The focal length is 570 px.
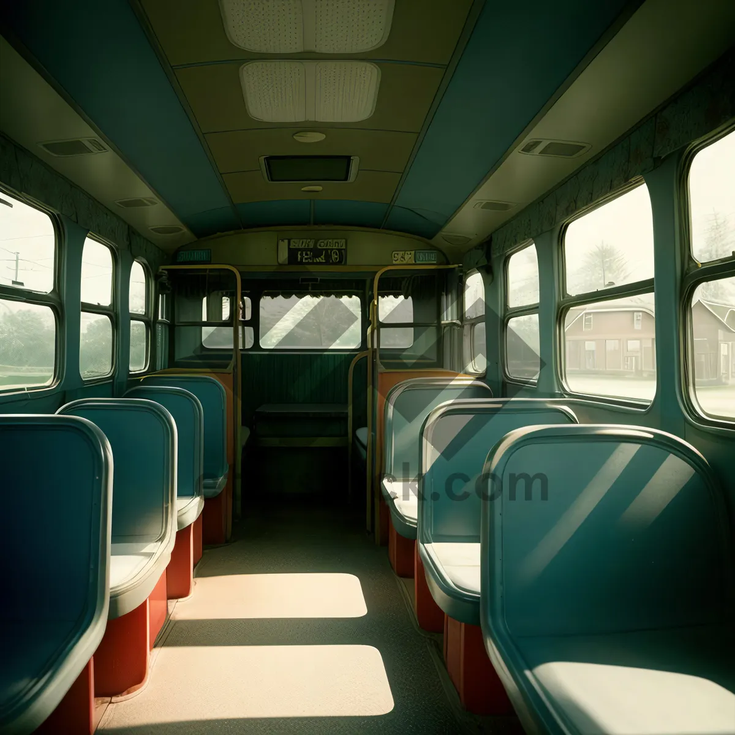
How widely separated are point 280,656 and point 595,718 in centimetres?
157

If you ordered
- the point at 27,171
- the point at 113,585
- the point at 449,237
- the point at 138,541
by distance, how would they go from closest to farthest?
the point at 113,585 → the point at 138,541 → the point at 27,171 → the point at 449,237

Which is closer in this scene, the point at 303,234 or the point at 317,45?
the point at 317,45

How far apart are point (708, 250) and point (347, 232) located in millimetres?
3793

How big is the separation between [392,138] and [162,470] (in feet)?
6.95

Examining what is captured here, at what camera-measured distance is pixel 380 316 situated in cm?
561

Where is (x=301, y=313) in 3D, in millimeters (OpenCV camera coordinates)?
(-665, -547, 5750)

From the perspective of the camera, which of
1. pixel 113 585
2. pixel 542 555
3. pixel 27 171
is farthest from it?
pixel 27 171

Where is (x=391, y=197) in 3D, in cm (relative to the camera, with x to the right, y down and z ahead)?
(18, -131, 438)

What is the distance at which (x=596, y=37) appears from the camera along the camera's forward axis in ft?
6.40

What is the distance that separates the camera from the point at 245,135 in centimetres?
311

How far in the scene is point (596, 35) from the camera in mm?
1935

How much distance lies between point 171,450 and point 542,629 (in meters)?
1.66

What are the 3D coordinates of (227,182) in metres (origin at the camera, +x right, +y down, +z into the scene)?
(-0.97, -1.28, 3.94)

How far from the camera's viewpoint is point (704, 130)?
83.0 inches

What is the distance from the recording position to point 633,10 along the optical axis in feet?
5.74

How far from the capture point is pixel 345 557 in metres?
3.75

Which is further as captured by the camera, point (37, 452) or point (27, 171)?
point (27, 171)

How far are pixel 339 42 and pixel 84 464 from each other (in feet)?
5.84

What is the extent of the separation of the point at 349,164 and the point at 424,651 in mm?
2833

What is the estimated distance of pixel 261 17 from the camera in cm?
202

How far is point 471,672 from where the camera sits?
2043 mm

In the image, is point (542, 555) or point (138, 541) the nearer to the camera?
point (542, 555)
